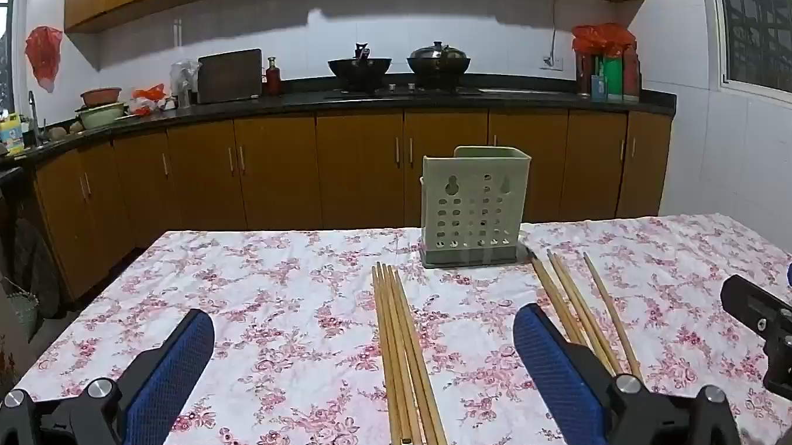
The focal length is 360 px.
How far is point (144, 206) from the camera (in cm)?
170.8
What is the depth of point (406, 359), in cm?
30.4
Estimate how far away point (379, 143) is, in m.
1.566
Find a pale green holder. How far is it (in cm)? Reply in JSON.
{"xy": [474, 207], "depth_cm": 42.9}
